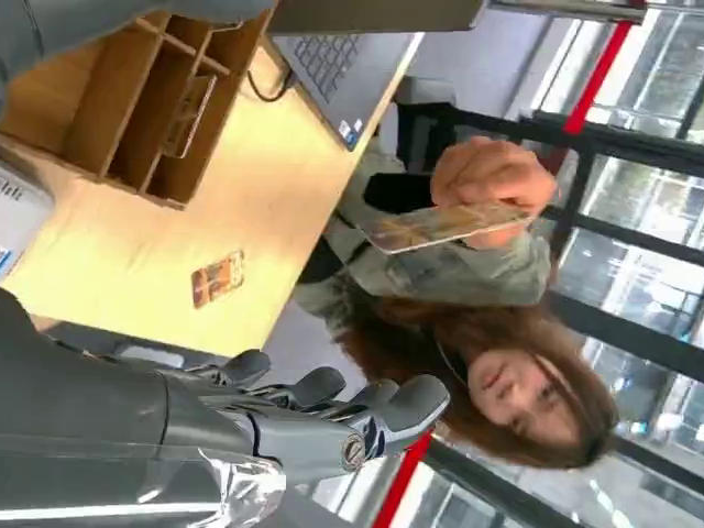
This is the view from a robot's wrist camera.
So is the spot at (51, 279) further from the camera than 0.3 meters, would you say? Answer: Yes.
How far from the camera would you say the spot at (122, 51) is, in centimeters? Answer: 30.3 centimeters.
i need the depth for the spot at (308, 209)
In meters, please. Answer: 0.709 meters.
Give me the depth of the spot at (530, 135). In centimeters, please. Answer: 107.5 centimeters.
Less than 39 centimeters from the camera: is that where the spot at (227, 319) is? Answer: No.
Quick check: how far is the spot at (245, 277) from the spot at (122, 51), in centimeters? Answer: 37.5 centimeters.
